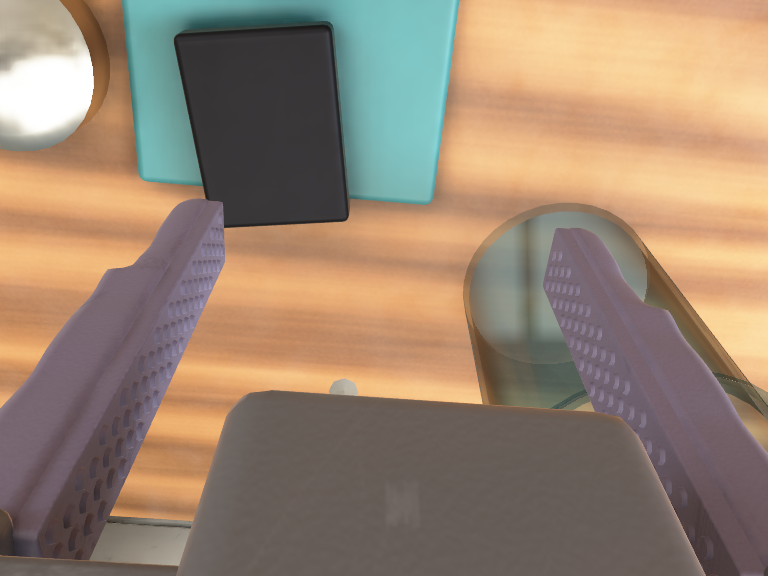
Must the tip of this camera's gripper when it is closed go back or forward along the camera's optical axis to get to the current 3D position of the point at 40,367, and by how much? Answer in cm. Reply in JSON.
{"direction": "back", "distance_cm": 6.7}

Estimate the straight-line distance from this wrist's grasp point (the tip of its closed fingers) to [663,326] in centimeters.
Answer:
6.9

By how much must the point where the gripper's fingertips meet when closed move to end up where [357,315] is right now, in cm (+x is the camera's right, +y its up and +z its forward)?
(-1.4, -2.5, 16.6)

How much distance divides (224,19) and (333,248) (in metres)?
0.109

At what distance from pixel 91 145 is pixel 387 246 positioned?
0.452 ft

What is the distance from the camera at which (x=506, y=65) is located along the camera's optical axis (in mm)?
275

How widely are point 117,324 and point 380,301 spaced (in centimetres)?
22.3

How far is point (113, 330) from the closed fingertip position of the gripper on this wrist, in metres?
0.076

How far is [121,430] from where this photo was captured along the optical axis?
0.326ft

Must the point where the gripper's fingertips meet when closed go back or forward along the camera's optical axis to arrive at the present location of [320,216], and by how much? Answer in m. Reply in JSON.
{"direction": "forward", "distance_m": 0.117}

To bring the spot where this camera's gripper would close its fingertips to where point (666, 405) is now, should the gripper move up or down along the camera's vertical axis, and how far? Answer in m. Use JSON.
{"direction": "down", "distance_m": 0.029}

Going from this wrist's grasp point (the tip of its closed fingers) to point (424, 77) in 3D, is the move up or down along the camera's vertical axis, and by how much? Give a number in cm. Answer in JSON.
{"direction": "up", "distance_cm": 7.4}

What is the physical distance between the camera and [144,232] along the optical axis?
31.3 centimetres

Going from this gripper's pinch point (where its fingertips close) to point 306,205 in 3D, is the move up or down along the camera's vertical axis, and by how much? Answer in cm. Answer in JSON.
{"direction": "up", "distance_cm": 2.4}

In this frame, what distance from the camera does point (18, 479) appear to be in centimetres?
8.1

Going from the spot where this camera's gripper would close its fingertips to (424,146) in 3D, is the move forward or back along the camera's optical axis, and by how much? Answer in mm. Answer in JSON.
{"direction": "forward", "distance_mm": 115}

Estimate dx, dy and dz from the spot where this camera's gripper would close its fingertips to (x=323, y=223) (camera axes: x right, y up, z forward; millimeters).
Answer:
(-29, 19, 142)

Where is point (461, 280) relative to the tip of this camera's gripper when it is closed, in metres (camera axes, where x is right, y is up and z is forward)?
(0.036, -0.007, 0.156)

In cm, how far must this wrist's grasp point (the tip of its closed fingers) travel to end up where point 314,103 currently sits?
11.5

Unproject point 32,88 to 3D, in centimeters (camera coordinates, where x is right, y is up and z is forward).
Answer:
(-13.6, 7.7, 25.9)
